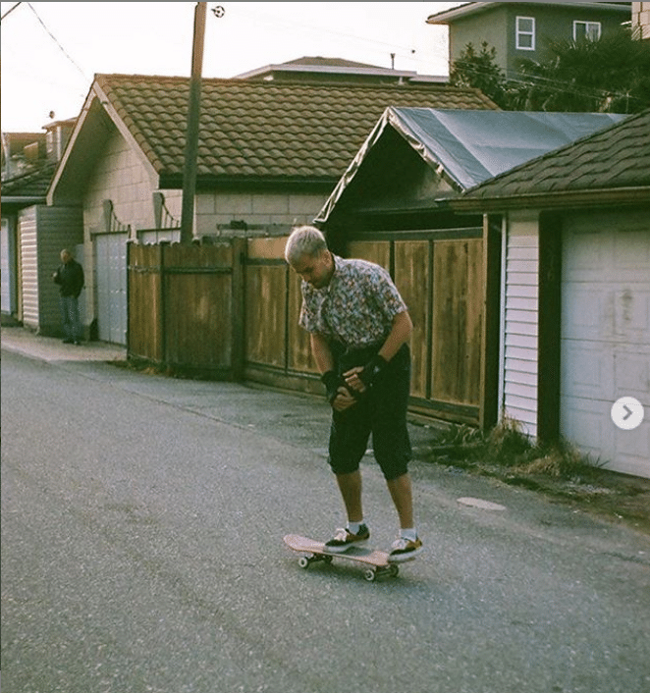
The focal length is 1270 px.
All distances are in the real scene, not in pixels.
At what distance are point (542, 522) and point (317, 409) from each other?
608 centimetres

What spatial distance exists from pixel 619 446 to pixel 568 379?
806mm

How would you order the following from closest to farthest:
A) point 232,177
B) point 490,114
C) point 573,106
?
point 573,106
point 490,114
point 232,177

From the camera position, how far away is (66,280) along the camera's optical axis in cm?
2319

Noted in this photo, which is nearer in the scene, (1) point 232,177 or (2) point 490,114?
(2) point 490,114

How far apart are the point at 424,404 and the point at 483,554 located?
565 centimetres

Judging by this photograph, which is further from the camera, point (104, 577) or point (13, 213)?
point (13, 213)

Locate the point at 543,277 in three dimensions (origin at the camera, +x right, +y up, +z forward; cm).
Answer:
(177, 56, 1028)

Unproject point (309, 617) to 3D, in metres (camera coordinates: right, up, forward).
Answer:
(-0.07, -1.19, 5.54)

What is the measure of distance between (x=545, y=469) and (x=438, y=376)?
2730 mm

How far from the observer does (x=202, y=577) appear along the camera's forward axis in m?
6.20

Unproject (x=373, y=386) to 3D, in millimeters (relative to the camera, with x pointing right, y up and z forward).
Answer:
(238, -194, 6199)

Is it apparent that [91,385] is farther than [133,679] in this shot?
Yes

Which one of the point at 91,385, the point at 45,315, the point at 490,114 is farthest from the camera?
the point at 45,315

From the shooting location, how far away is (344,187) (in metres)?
14.0

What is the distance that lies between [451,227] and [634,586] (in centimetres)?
805

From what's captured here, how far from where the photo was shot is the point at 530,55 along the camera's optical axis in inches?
257

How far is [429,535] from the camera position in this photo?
7359 millimetres

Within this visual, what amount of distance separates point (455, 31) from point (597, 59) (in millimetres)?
751

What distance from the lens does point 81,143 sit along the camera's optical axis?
78.9 ft

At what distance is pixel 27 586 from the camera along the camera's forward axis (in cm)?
597

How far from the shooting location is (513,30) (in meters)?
6.48

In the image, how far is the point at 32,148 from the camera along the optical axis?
31.5 m
